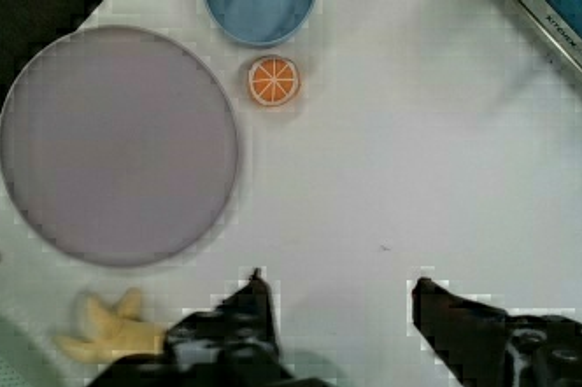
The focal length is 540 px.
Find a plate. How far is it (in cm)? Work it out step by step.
Position in the image: (118, 144)
Endpoints: (120, 27), (120, 265)
Apparent span = 265 − 27 = 238 px
Physical span ≈ 21.0 cm
Depth = focal length × physical span / apparent span = 540 × 21.0 / 238 = 47.6 cm
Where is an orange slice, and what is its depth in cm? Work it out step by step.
Position in the image: (272, 81)
Endpoints: (248, 81), (298, 81)
Apparent span = 298 − 248 = 50 px
Physical span ≈ 4.6 cm
Depth = focal length × physical span / apparent span = 540 × 4.6 / 50 = 49.7 cm
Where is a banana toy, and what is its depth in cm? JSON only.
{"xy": [106, 328], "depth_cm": 47.6}
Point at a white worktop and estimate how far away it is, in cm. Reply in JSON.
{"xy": [421, 167], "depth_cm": 50.4}
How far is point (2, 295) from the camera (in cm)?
48.5
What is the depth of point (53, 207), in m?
0.484
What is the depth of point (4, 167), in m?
0.472
